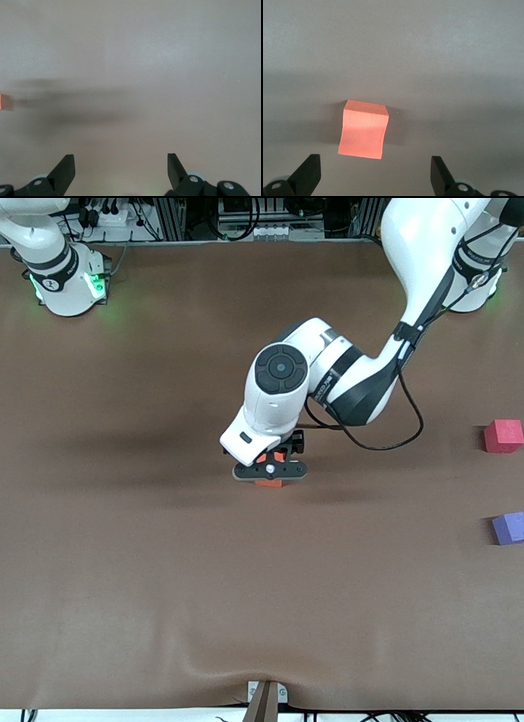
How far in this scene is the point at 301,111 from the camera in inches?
11.14

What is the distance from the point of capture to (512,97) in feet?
1.040

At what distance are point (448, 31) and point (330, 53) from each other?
0.586 feet

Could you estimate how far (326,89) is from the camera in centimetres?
28.0

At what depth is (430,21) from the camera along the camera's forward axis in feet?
0.909

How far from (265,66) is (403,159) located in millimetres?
259

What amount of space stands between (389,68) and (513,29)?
0.203 metres

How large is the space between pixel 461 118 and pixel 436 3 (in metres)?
0.185

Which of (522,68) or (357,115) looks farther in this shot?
(522,68)

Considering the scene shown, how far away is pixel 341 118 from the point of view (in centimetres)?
29.2

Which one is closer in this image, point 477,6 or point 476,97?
point 477,6

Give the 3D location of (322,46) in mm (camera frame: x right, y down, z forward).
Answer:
(-104, -75, 267)

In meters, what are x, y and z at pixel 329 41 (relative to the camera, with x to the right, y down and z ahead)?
(-0.093, -0.082, 0.267)

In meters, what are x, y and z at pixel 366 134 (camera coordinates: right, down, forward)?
(-0.035, 0.047, 0.241)

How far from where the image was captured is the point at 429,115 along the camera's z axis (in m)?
0.307

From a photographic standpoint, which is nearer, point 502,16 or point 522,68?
point 502,16

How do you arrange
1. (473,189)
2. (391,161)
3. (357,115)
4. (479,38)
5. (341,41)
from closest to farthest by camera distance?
1. (473,189)
2. (357,115)
3. (341,41)
4. (479,38)
5. (391,161)

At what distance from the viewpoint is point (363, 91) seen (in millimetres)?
287

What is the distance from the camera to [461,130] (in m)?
0.319

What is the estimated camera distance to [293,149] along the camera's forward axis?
0.962ft

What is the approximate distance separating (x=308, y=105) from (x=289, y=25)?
0.118 metres

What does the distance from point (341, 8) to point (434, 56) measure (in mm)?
154

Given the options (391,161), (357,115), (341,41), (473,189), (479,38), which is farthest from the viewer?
(391,161)
